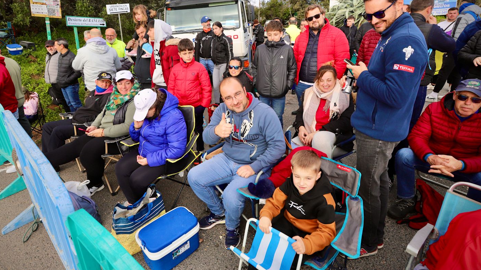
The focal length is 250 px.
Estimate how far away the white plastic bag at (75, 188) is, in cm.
270.9
